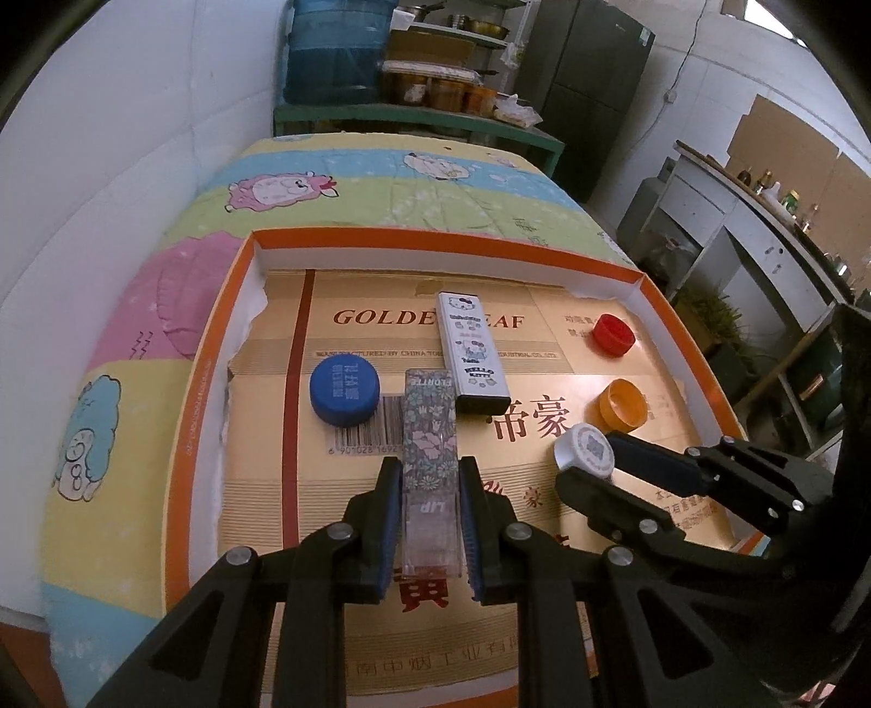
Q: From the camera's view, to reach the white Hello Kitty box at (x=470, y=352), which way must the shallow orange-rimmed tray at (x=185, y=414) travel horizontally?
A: Right
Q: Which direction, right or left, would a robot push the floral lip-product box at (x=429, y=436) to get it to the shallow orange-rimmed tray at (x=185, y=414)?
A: Left
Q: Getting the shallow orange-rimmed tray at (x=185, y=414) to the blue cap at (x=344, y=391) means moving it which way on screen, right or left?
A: Right
